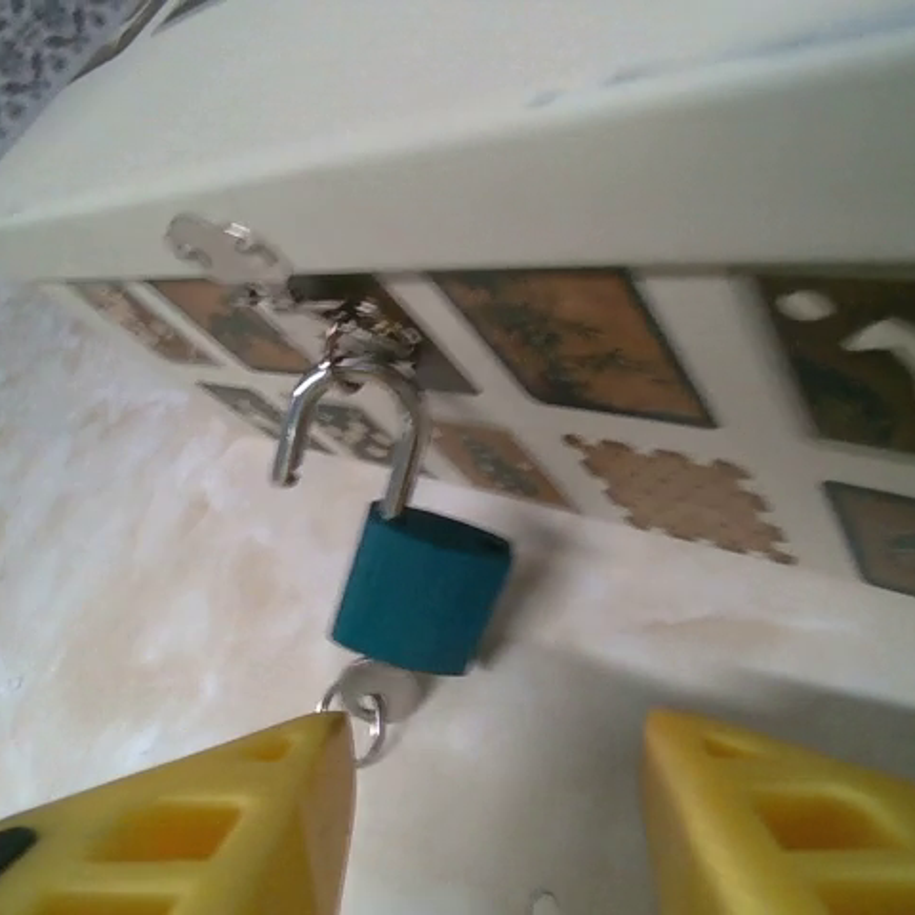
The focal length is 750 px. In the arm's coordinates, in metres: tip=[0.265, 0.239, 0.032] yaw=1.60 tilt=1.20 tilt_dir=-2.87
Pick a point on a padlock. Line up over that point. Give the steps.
Padlock: at (427, 572)
Going straight down, the gripper lands at: (583, 793)
Gap right in the picture ≈ -0.012 m
Gap up in the picture ≈ 0.028 m
Picture right, in the arm's axes = (cos(yaw), sin(yaw)) = (cos(1.60), sin(1.60)) = (-0.029, 1.000)
Picture up, in the arm's axes = (-sin(yaw), cos(yaw)) = (-1.000, -0.029)
Move = gap right × picture right + gap up × picture up = -0.012 × (-0.029, 1.000) + 0.028 × (-1.000, -0.029) = (-0.028, -0.013) m
Goal = tip + move = (0.265, 0.239) + (-0.028, -0.013) = (0.237, 0.226) m
Length of the move = √((-0.028)² + (-0.013)²) = 0.031 m
Lined up already (within 0.02 m)? 0.031 ≥ 0.02, so no
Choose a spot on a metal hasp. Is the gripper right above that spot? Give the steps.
Metal hasp: at (347, 372)
Going straight down, the gripper lands at: (583, 793)
Gap right in the picture ≈ -0.006 m
Gap up in the picture ≈ 0.043 m
Picture right, in the arm's axes = (cos(yaw), sin(yaw)) = (cos(1.60), sin(1.60)) = (-0.029, 1.000)
Picture up, in the arm's axes = (-sin(yaw), cos(yaw)) = (-1.000, -0.029)
Move = gap right × picture right + gap up × picture up = -0.006 × (-0.029, 1.000) + 0.043 × (-1.000, -0.029) = (-0.043, -0.007) m
Goal = tip + move = (0.265, 0.239) + (-0.043, -0.007) = (0.222, 0.232) m
Length of the move = √((-0.043)² + (-0.007)²) = 0.044 m
Lined up (within 0.02 m)? 0.044 ≥ 0.02, so no
